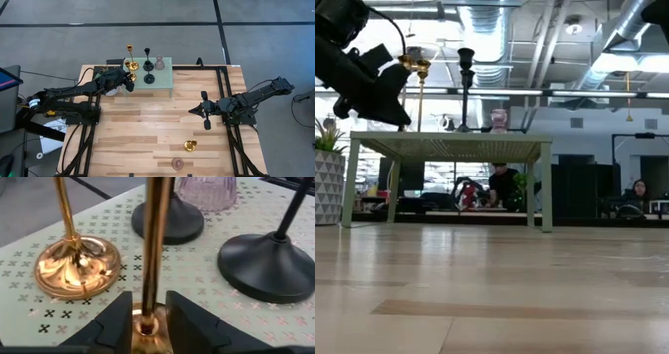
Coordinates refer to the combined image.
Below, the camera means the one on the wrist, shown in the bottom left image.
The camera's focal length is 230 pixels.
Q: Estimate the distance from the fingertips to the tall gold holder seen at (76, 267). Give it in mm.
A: Approximately 73 mm.
